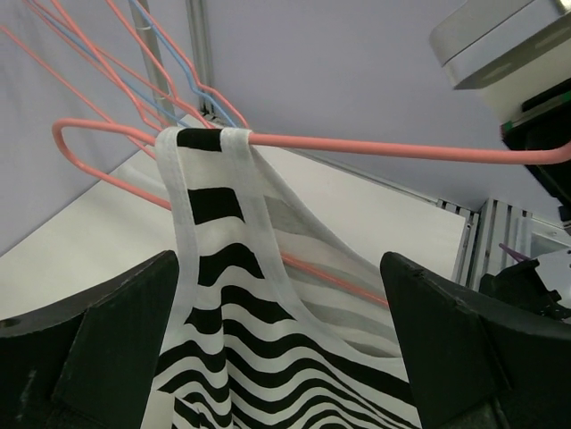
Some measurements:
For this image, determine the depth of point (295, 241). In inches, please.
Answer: 6.8 inches
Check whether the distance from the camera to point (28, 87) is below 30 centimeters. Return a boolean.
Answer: false
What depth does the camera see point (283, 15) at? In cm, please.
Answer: 69.5 centimeters
